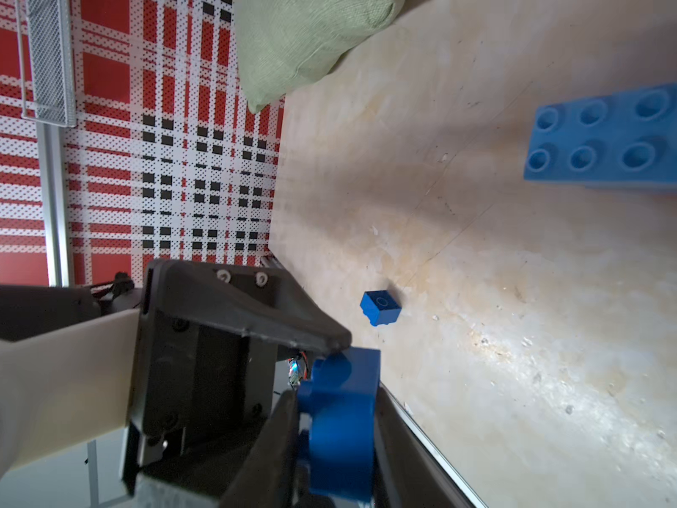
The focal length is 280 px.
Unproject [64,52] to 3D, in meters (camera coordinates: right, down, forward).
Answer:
(-0.465, -0.318, 0.464)

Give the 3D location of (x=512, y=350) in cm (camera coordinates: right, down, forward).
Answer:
(13.1, 6.8, 21.9)

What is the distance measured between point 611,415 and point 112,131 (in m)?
0.79

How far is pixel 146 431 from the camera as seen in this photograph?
4.40 inches

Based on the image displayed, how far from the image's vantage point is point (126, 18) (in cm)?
51.7

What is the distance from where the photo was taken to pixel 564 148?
0.415ft

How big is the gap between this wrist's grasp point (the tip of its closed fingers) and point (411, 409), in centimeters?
24.5

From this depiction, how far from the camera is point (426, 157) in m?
0.29

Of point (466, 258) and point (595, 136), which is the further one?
point (466, 258)

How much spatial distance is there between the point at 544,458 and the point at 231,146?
71.8 cm

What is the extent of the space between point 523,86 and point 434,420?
0.28 metres

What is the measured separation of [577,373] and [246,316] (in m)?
0.21

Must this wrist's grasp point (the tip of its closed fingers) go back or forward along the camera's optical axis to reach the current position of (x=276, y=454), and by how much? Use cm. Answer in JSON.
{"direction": "back", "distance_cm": 3.0}

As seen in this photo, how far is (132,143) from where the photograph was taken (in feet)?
1.88

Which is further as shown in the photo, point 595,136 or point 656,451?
point 656,451

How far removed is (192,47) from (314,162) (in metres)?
0.37

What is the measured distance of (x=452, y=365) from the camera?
10.34 inches

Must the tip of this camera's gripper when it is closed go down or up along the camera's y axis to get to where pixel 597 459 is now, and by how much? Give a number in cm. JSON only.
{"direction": "down", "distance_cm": 6.6}

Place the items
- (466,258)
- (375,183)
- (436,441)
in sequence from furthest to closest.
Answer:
(375,183)
(436,441)
(466,258)

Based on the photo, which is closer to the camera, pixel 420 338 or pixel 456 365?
pixel 456 365

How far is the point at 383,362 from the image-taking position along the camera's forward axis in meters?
0.34

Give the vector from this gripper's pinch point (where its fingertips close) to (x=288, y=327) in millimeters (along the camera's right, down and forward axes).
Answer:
(-16, -25, 5)

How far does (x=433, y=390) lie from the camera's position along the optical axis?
0.28 m

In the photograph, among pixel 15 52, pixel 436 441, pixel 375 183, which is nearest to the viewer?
pixel 436 441

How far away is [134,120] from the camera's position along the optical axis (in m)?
0.56

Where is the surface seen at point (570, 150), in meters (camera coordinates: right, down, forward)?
(0.100, -0.041, 0.125)

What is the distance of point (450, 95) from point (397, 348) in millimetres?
247
